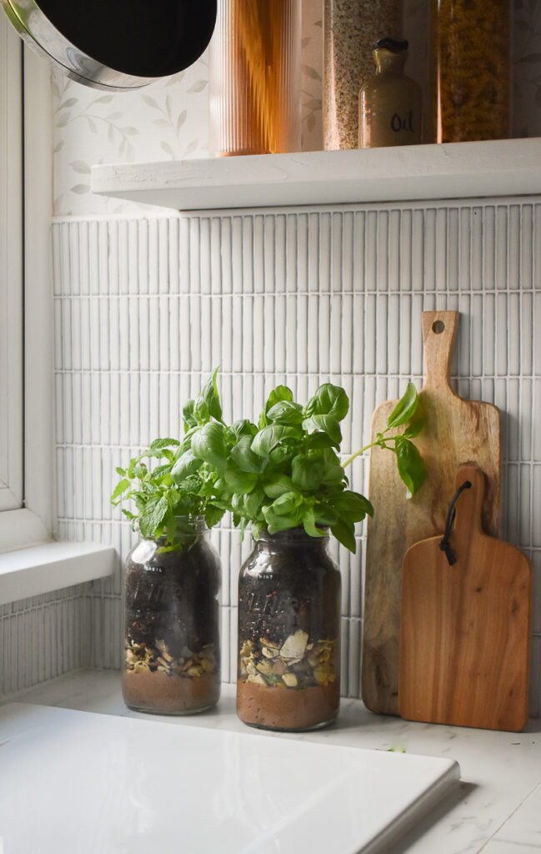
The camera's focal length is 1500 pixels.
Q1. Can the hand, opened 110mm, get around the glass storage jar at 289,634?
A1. Yes

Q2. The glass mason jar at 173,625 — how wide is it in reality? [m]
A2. 0.081m

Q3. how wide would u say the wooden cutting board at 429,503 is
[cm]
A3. 11.7cm

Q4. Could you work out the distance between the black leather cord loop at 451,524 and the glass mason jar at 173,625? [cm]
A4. 25.7cm

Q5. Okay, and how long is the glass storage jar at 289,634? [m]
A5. 0.170m

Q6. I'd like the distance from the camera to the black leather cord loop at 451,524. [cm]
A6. 130.8cm

